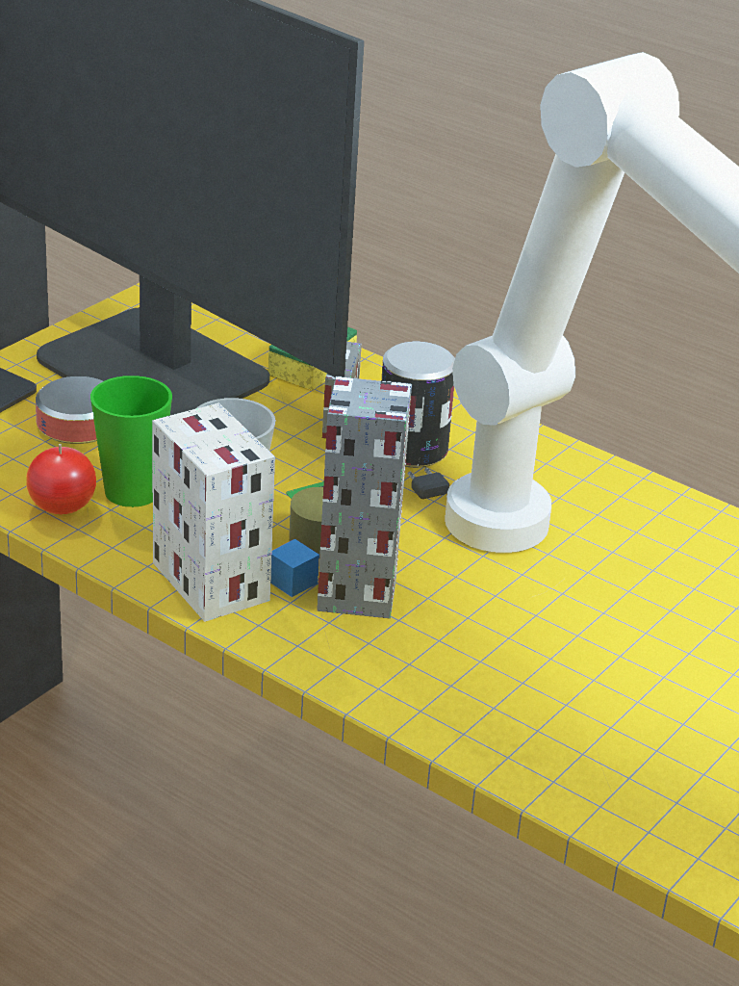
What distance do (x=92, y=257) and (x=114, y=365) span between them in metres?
1.962

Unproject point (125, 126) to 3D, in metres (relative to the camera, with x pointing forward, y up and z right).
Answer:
(1.950, 0.373, -0.248)

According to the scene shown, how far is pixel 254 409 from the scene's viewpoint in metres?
1.870

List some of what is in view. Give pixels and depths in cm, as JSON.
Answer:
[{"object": "monitor", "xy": [189, 176], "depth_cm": 191.0}, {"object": "box", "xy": [213, 510], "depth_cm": 165.3}]

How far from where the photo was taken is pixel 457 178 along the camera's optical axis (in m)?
4.413

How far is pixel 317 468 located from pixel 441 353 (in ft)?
0.559

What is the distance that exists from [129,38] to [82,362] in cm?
36.3

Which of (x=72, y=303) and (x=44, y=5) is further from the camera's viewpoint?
(x=72, y=303)

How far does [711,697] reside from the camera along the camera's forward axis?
1.668 m

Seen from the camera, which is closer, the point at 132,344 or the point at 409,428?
the point at 409,428

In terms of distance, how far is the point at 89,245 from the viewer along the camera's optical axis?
6.793ft

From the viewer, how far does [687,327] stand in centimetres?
386.7

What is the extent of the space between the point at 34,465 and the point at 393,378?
362 mm

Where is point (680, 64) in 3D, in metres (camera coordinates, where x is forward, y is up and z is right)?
(5.116, 1.145, 0.832)

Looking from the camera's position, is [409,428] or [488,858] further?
[488,858]

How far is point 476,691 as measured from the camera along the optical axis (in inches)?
65.19

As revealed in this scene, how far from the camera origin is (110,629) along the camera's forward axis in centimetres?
293.8

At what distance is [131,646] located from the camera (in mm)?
2905
